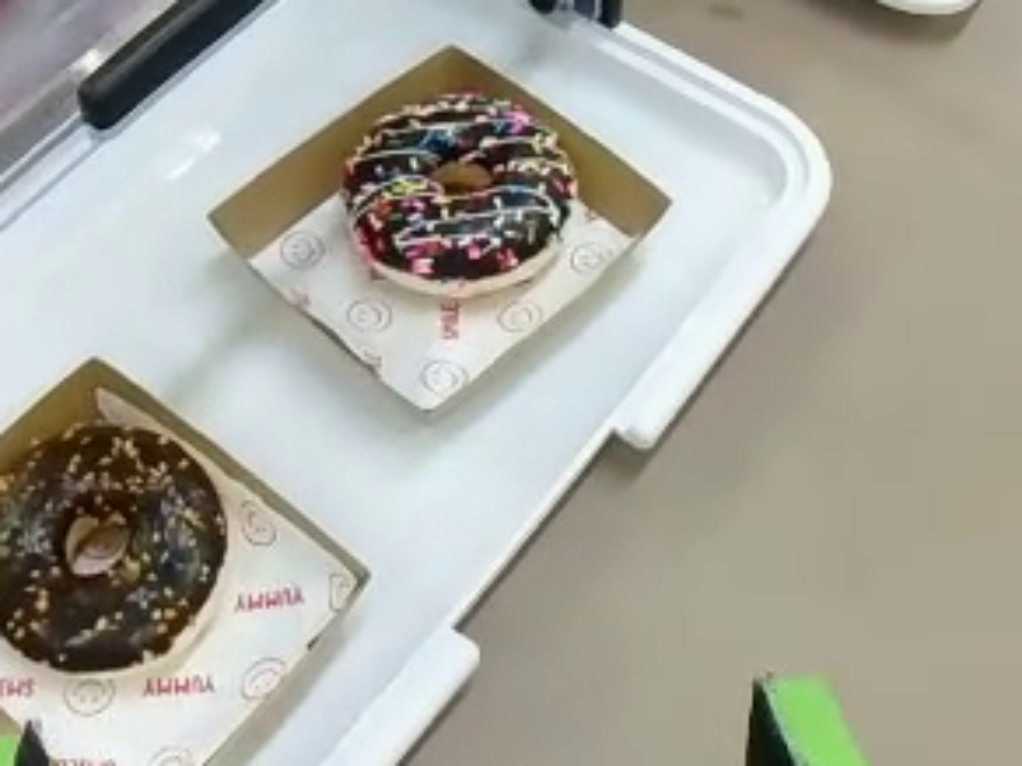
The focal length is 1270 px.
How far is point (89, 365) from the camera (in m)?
0.476
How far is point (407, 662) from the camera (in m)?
0.425
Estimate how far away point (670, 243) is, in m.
0.528
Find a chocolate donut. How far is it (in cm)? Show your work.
Position in the image: (82, 599)
Edges: (101, 424), (101, 669)
Apparent span = 669 - 424 = 245 px
Real span ≈ 9.0 cm
Distance = focal length * real span / apparent span = 1270 * 9.0 / 245 = 46.7 cm
